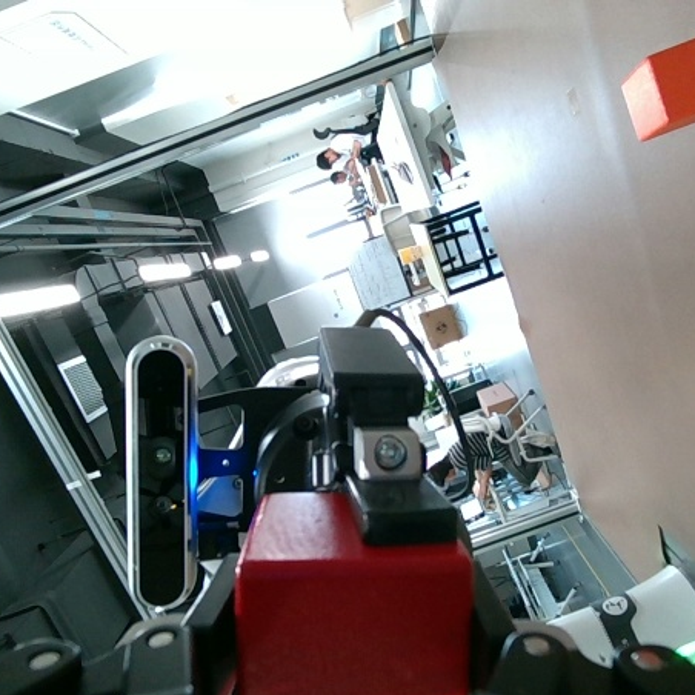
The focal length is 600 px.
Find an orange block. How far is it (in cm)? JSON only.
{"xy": [677, 85], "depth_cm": 40.6}
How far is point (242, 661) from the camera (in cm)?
12.6
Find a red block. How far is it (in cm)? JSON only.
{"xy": [352, 629], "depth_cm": 12.7}
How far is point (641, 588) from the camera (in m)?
0.87
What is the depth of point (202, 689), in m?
0.12
